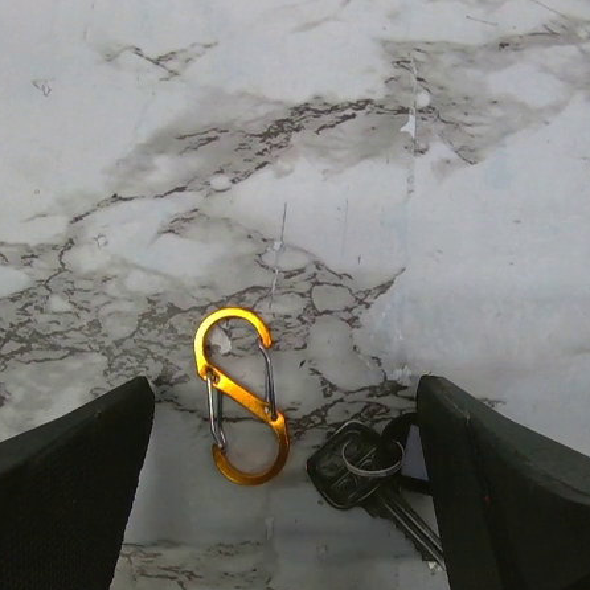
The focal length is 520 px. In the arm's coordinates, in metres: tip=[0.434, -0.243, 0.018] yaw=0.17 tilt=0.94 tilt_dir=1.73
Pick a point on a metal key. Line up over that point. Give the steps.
Metal key: pixel (363, 466)
Spot straight below the gripper: (285, 388)
Gap right in the image ≈ 0.022 m
Gap up in the image ≈ -0.022 m
Image right, in the arm's axes = (cos(yaw), sin(yaw)) = (cos(0.17), sin(0.17)) = (0.986, 0.169)
Image up, in the arm's axes = (-sin(yaw), cos(yaw)) = (-0.169, 0.986)
Move = gap right × image right + gap up × image up = 0.022 × (0.986, 0.169) + (-0.022) × (-0.169, 0.986) = (0.025, -0.018) m
New position = tip + move = (0.434, -0.243) + (0.025, -0.018) = (0.459, -0.261) m
Distance to move = √(0.025² + (-0.018)²) = 0.031 m
Already lined up (within 0.02 m)? 0.031 ≥ 0.02, so no
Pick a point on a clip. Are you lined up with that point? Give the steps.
Clip: pixel (240, 396)
Spot straight below the gripper: (285, 388)
Gap right in the image ≈ -0.013 m
Gap up in the image ≈ -0.002 m
Image right, in the arm's axes = (cos(yaw), sin(yaw)) = (cos(0.17), sin(0.17)) = (0.986, 0.169)
Image up, in the arm's axes = (-sin(yaw), cos(yaw)) = (-0.169, 0.986)
Move = gap right × image right + gap up × image up = -0.013 × (0.986, 0.169) + (-0.002) × (-0.169, 0.986) = (-0.012, -0.004) m
New position = tip + move = (0.434, -0.243) + (-0.012, -0.004) = (0.422, -0.247) m
Distance to move = √((-0.012)² + (-0.004)²) = 0.013 m
Lined up (within 0.02 m)? 0.013 < 0.02, so yes
